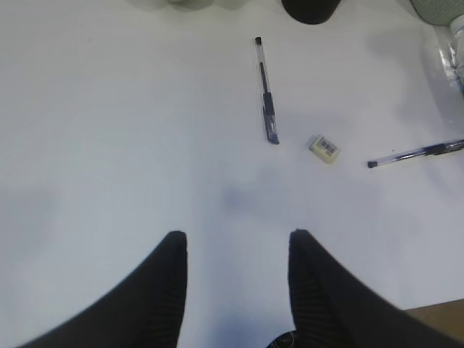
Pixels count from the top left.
1. Quick one: is the yellow eraser located at x=322, y=148 under 50 mm wide?
yep
2. What distance is the yellow eraser located at x=322, y=148 from the camera at (mm)? No need to be exact.
The yellow eraser located at x=322, y=148 has a depth from the camera of 429 mm.
3. Length of the yellow eraser located at x=322, y=148 (longest side) (mm)? No need to be exact.
The span of the yellow eraser located at x=322, y=148 along its longest direction is 33 mm.
